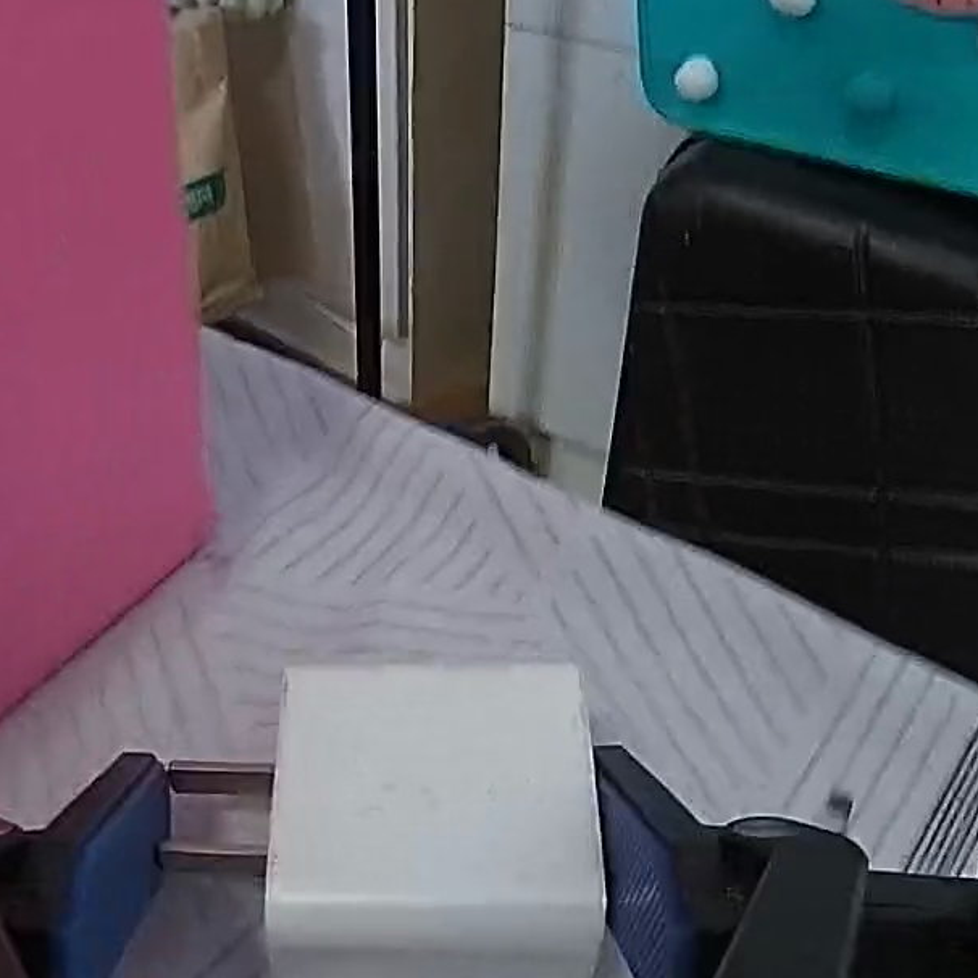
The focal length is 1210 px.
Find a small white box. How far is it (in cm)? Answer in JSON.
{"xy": [431, 843], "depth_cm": 12.7}
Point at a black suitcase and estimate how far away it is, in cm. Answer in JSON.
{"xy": [933, 413], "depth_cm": 63.5}
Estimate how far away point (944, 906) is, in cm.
8.6
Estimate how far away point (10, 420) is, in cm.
16.0
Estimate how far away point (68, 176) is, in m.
0.150
